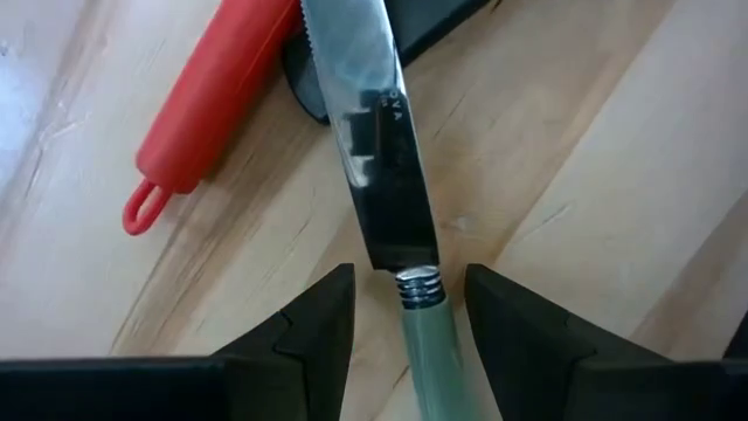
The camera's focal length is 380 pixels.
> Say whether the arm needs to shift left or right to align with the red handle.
left
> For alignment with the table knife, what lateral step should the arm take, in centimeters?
0.8 centimeters left
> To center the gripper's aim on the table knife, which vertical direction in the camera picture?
up
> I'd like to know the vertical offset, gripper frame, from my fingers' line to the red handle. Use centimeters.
5.0 centimeters up
